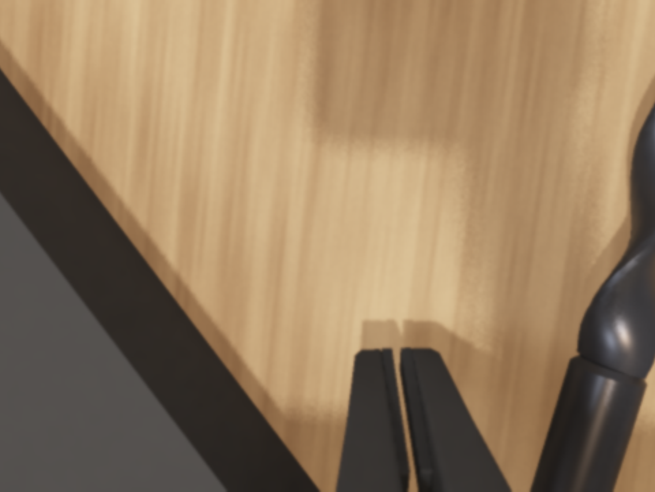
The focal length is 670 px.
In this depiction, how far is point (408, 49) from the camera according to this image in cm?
9.4

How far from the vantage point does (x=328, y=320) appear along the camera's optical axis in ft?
0.325

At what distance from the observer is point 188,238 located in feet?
0.328

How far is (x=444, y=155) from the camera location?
9.5cm

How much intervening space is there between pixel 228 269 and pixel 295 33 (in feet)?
0.117

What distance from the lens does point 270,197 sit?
0.322ft

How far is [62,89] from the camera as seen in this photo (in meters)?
0.100

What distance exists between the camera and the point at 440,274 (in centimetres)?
9.7

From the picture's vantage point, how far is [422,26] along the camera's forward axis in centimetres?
9.4

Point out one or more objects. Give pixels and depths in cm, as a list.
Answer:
- block (33, 308): 7.7 cm

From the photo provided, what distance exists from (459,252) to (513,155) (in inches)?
0.62

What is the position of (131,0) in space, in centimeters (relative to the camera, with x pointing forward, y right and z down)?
(9.7, -2.9, -3.6)

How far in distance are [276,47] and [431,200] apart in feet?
0.103

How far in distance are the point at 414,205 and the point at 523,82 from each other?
23mm

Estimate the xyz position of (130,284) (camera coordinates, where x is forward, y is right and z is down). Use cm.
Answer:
(9.1, -2.7, 0.5)
